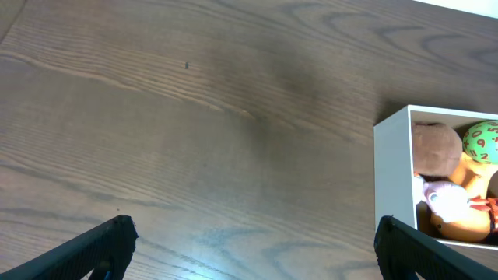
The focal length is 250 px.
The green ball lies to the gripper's right.
